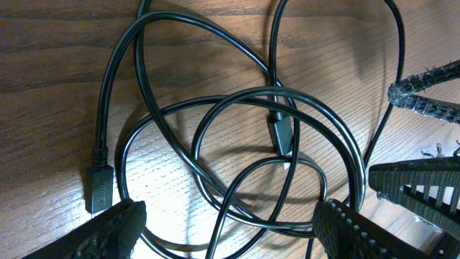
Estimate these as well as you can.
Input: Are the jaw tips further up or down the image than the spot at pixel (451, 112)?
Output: down
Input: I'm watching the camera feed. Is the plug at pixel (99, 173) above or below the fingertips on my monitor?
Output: above
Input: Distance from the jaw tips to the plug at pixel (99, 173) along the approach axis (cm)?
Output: 1.7
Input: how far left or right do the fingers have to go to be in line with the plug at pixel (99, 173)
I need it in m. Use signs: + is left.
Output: 0.060
